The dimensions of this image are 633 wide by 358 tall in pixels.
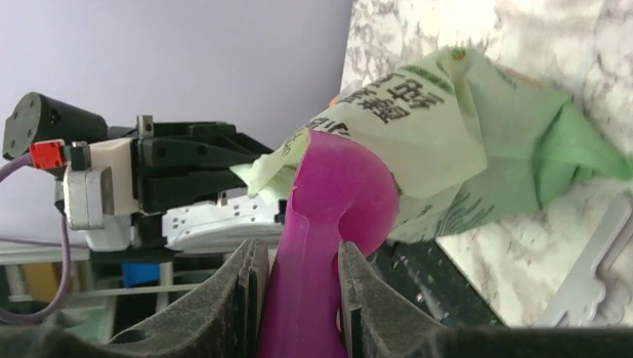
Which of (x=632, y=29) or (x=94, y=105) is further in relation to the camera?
(x=94, y=105)

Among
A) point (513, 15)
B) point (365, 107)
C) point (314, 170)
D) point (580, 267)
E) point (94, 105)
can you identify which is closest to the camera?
point (314, 170)

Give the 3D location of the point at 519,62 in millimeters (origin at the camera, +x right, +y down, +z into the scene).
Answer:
(179, -102, 391)

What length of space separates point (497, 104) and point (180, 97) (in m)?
0.652

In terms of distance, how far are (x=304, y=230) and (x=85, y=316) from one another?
285.8 centimetres

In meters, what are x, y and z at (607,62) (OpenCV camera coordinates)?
(0.204, -0.081, 0.309)

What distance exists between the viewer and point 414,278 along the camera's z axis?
576mm

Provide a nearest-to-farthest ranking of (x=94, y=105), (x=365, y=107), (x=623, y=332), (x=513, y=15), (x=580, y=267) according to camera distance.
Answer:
(x=623, y=332) < (x=365, y=107) < (x=580, y=267) < (x=513, y=15) < (x=94, y=105)

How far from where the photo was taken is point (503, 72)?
31.3 cm

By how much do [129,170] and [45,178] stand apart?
595 millimetres

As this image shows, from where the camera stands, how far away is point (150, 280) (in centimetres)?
262.6

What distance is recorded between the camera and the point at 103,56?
30.08 inches

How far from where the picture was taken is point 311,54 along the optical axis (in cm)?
85.0

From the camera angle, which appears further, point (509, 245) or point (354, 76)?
point (354, 76)

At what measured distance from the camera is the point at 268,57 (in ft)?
2.733

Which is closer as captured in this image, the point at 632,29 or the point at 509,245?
the point at 632,29

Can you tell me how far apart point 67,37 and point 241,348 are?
2.644ft

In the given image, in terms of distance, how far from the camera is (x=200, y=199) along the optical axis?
1.281ft

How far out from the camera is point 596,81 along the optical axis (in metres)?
0.318

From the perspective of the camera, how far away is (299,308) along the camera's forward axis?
0.111 metres

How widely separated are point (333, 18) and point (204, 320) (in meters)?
0.818

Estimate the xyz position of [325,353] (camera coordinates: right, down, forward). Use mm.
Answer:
(2, 39, 99)

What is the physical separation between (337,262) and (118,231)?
1.835 ft
